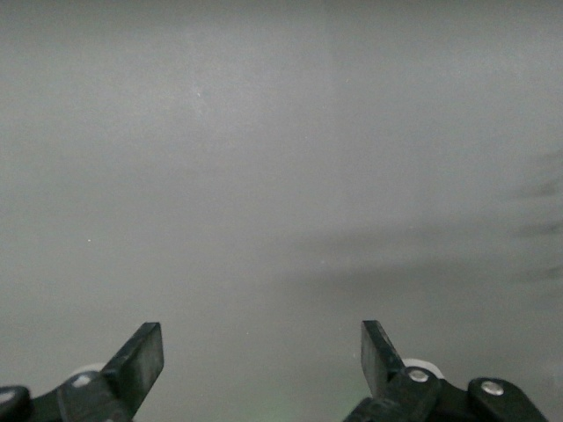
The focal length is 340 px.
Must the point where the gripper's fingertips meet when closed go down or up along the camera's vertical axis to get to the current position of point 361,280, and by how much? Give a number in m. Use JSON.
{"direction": "down", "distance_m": 0.048}

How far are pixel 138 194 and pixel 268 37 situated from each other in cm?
31.9

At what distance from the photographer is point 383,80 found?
1.703ft

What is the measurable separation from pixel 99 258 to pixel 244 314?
0.261 m

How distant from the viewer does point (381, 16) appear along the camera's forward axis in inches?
19.79

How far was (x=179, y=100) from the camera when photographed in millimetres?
524

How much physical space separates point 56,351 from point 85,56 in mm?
503

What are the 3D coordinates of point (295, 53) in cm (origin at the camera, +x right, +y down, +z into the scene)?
(1.6, -24.4, 51.2)

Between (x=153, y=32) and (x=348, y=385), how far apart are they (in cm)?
67.1

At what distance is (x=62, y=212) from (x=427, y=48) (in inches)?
24.99

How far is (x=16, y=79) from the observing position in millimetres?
519

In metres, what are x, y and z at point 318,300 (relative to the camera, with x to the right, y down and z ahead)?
(0.058, 0.146, 0.584)

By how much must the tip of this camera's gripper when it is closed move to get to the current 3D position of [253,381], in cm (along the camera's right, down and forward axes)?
(-4.5, 24.0, 44.9)

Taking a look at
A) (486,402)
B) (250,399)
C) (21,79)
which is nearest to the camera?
(486,402)

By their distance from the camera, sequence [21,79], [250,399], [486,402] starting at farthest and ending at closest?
[250,399] → [21,79] → [486,402]

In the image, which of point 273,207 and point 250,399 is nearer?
point 273,207

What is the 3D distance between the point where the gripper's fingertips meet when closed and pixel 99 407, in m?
0.086

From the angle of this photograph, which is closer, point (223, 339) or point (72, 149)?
point (72, 149)

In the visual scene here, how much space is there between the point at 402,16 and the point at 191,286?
0.540 m

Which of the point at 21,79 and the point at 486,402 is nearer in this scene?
the point at 486,402

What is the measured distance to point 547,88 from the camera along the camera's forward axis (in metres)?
0.521

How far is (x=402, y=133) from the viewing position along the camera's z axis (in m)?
0.533

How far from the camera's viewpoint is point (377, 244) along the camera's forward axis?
56.6cm

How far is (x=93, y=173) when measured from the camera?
0.545m

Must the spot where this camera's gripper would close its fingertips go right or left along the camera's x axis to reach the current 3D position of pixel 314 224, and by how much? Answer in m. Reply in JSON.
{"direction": "right", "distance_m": 0.060}

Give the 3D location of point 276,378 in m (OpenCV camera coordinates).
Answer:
(-0.014, 0.295, 0.612)

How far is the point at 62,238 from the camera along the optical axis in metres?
0.565
